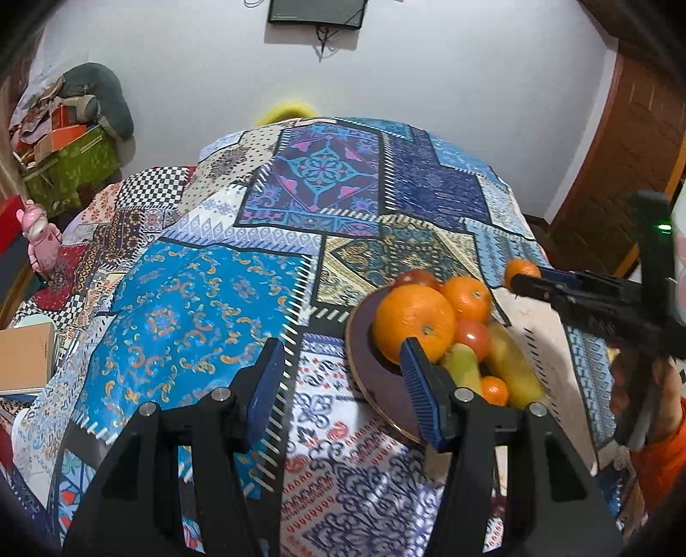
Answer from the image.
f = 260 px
> For the patterned tablecloth @ (x=206, y=300) and the dark purple plate @ (x=365, y=360), whose distance to the camera is larger?
[1] the patterned tablecloth
[2] the dark purple plate
1
> Find the distance between the small tangerine @ (x=494, y=390) and the camera.
[1] 1.7 inches
[2] 6.8 inches
[3] 3.4 inches
[4] 13.7 inches
2
> quick check: the surface at (x=165, y=317) or the surface at (x=356, y=171) closer to cam?
[1] the surface at (x=356, y=171)
[2] the surface at (x=165, y=317)
2
> Depth comparison between the surface at (x=311, y=269) and the surface at (x=293, y=111): which is farther?
[1] the surface at (x=311, y=269)
[2] the surface at (x=293, y=111)
2
> Between the surface at (x=510, y=154) and the surface at (x=409, y=323), which is at greater depth?
[1] the surface at (x=409, y=323)
[2] the surface at (x=510, y=154)
2
> depth from camera for the surface at (x=412, y=483)
[1] 2.9 inches
[2] 17.9 inches
[3] 5.4 inches
[4] 9.8 inches
3
> Determine the distance from the patterned tablecloth @ (x=206, y=300) to the dark purple plate @ (x=365, y=360).
[1] 3.1 inches
[2] 12.6 inches
[3] 6.2 inches
3
